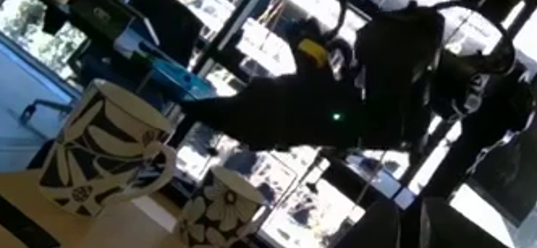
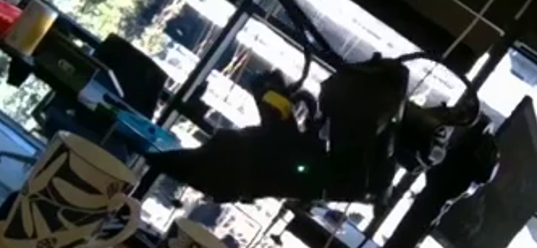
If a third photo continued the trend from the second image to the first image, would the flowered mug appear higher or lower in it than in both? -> higher
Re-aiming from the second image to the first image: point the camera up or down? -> down
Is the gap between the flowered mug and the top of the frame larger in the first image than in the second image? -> no
